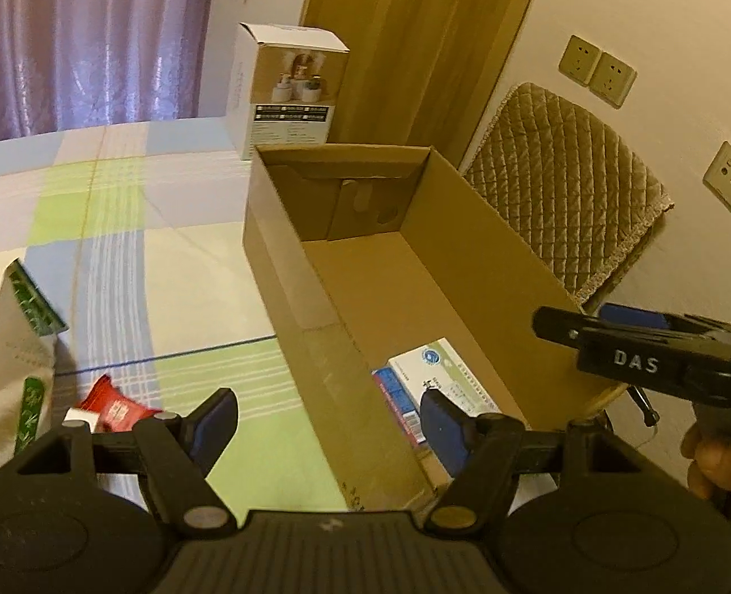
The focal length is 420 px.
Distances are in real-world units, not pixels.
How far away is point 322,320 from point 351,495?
13.2 centimetres

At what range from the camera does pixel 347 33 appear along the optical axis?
0.641m

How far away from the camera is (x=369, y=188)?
468 mm

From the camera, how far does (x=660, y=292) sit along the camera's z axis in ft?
2.153

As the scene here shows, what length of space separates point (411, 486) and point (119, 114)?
1590 millimetres

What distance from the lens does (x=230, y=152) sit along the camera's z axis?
1.925ft

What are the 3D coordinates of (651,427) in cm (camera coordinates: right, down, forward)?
(58.6, 26.1, 68.4)

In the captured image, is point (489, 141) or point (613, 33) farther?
point (489, 141)

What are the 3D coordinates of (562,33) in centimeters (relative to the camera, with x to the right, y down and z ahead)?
(42.8, -55.0, 69.6)

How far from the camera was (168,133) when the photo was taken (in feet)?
1.908

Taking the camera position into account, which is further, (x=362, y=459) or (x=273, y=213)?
(x=273, y=213)

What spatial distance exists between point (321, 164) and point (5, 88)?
137.3 cm

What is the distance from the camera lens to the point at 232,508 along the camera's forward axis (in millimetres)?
273

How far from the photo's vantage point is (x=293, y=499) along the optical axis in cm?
29.3

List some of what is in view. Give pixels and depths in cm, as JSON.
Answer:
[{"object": "desk", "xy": [123, 250], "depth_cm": 40.5}, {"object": "white product box", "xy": [285, 90], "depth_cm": 52.0}, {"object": "red packet", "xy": [114, 406], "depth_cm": 27.5}]

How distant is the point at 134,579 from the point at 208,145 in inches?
25.30

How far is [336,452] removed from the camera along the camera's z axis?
0.299m

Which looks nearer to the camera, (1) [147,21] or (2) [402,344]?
(2) [402,344]
